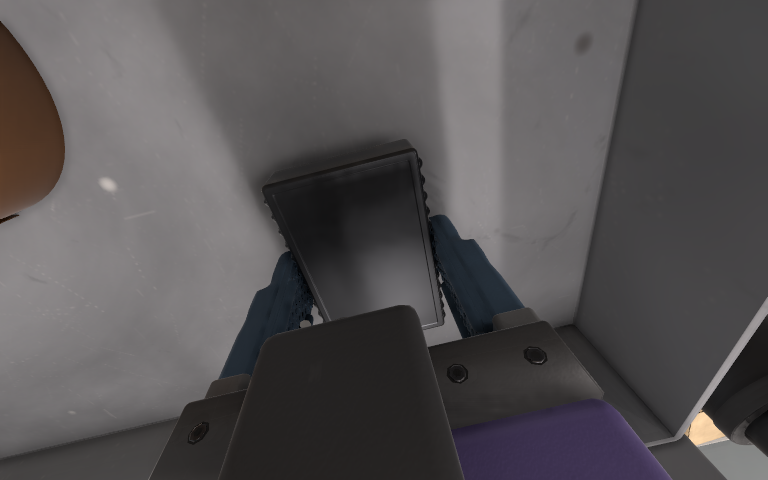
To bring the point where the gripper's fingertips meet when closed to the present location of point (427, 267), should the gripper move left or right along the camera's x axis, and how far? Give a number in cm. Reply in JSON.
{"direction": "right", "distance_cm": 3.1}

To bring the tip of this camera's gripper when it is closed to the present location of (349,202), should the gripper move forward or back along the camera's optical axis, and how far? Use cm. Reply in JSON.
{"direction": "back", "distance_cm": 3.4}

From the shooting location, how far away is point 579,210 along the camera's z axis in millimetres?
177

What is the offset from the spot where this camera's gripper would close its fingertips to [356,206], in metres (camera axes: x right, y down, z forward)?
(-0.003, -0.023, -0.032)

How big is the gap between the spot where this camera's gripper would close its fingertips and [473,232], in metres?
0.07

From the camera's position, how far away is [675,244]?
133 millimetres

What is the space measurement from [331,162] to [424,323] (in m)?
0.10

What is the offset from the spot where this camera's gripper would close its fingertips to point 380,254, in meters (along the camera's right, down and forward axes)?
(0.007, -0.001, -0.018)

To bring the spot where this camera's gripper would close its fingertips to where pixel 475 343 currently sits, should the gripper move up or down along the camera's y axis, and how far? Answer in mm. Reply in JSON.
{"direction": "down", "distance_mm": 17}

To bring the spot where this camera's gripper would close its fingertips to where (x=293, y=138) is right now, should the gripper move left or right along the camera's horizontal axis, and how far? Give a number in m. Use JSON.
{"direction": "left", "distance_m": 0.035}

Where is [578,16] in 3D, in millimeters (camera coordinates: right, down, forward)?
(86, -98, 125)

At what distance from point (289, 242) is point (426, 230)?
6.4cm

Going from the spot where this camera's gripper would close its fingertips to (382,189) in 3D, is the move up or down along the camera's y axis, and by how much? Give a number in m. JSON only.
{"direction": "up", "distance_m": 0.030}

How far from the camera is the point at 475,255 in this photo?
0.11m

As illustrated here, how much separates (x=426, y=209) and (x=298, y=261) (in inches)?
2.58

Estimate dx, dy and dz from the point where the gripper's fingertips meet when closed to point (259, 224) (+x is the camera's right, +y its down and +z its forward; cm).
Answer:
(-6.1, -1.7, 0.1)

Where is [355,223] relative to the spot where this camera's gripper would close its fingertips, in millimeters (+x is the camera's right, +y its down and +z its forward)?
(-4, -15, -28)

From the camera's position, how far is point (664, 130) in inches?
4.95

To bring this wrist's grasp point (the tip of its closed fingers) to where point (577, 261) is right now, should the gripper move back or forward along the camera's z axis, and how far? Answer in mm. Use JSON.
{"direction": "forward", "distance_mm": 40}

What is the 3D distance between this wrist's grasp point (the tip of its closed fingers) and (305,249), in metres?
0.04
